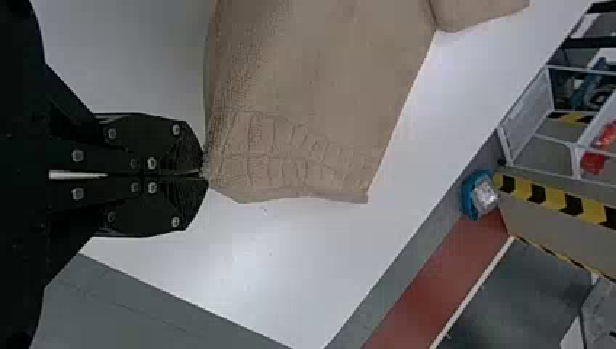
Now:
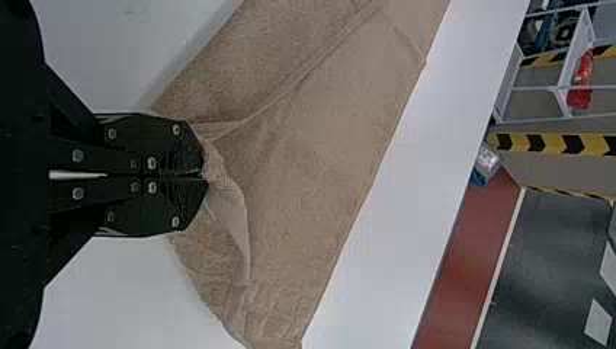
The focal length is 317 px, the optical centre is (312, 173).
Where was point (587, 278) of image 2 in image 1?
[546, 345]
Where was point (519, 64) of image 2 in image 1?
[546, 115]
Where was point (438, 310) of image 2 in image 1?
[393, 324]
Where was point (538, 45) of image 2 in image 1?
[571, 102]
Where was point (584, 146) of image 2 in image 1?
[583, 210]
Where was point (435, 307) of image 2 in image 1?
[391, 320]
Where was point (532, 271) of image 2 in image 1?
[495, 319]
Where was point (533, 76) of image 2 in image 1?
[557, 129]
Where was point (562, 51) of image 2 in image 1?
[592, 114]
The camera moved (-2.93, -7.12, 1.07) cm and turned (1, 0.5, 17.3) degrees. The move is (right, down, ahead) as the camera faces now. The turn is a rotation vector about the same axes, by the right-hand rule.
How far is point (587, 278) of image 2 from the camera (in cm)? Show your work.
In image 1: (546, 345)
Lens distortion: small
Without the rotation = (546, 345) rotated by (-1, -0.5, -17.3) degrees = (585, 274)
Parallax in y = 274 - 278 = -4 px, too small to triangulate
Depth by eye ≈ 449.1 cm
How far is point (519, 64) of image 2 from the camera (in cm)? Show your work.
In image 1: (546, 115)
Lens distortion: small
Without the rotation = (546, 115) rotated by (-1, -0.5, -17.3) degrees = (514, 55)
Parallax in y = 55 - 64 = -9 px, too small to triangulate
Depth by eye ≈ 223.3 cm
